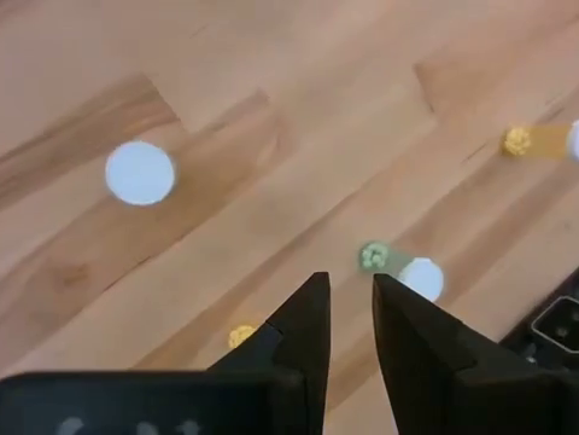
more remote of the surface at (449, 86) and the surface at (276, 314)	The surface at (449, 86)
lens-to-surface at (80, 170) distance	21.0cm
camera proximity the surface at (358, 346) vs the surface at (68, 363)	The surface at (68, 363)
